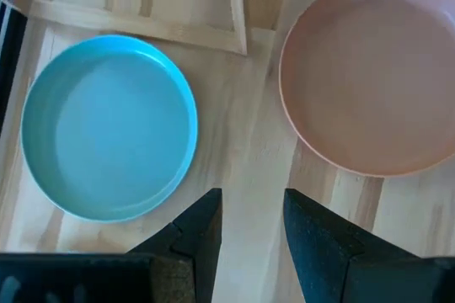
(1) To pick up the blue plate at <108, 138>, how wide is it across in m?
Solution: 0.185 m
